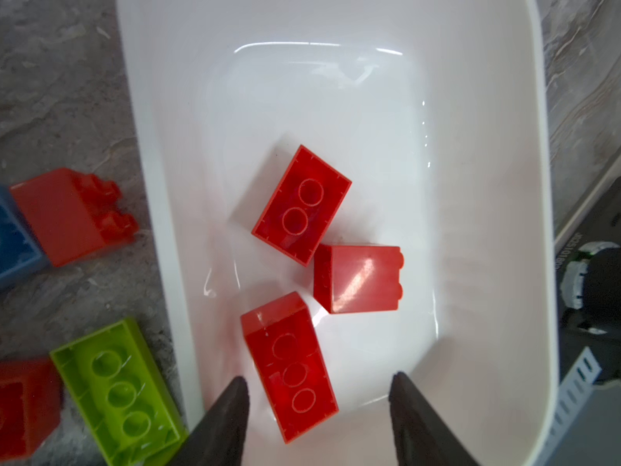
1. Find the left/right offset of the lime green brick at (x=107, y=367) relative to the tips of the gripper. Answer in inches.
left 4.0
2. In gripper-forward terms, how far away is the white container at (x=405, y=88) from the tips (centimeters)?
12.7
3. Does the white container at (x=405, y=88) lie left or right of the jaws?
right
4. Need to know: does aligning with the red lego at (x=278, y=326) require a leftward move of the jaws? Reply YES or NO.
YES
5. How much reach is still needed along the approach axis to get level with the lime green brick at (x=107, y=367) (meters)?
0.027
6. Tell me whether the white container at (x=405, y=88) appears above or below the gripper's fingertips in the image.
above
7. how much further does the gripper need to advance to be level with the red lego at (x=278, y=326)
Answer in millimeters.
34
